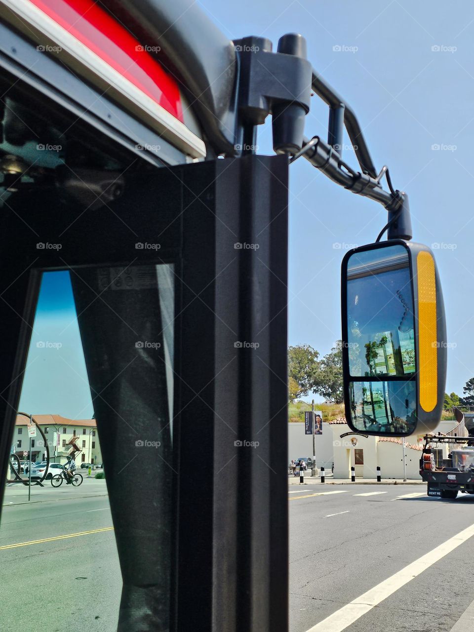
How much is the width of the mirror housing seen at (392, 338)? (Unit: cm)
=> It measures about 22.1 centimeters.
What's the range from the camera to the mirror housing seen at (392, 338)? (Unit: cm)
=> I'd estimate 195.8 centimeters.
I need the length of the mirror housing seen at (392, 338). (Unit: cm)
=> Around 42.1 centimeters long.
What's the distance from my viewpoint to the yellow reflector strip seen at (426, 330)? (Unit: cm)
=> It's roughly 193.6 centimeters from the lens.
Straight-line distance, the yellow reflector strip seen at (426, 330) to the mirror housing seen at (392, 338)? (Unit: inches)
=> I'd say 2.9 inches.
